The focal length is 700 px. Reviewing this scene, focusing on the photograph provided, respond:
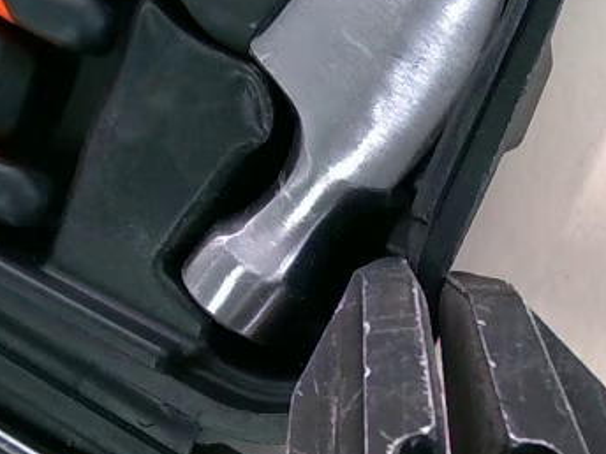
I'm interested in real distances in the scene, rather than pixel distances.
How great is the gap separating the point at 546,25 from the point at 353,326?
0.052 m

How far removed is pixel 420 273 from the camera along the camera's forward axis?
9.5 cm

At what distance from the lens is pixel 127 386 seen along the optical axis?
0.113m

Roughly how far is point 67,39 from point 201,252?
0.122ft

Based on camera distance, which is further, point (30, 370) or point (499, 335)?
point (30, 370)

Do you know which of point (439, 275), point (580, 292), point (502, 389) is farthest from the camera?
point (580, 292)

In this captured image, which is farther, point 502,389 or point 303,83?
point 303,83

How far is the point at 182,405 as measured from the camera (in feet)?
0.352

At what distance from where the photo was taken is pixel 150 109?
110 mm

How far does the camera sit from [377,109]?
0.319ft

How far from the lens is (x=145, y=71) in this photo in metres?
0.110

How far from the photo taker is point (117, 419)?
0.378 feet

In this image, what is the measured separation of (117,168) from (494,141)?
5.8cm

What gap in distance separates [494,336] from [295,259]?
41 millimetres

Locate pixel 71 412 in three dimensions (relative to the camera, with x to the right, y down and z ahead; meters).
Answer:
(-0.038, 0.030, 0.116)

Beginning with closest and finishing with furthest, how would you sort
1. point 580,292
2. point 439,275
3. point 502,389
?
1. point 502,389
2. point 439,275
3. point 580,292

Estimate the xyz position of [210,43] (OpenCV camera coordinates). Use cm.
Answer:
(-1.4, -2.7, 10.7)

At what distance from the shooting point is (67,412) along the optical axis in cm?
11.7

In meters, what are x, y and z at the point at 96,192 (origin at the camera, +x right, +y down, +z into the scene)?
(-0.032, -0.005, 0.114)

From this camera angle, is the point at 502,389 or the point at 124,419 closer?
the point at 502,389

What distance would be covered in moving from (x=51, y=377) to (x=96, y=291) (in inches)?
0.66

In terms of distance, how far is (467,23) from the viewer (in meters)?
0.094

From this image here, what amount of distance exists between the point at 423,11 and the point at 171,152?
0.043 metres
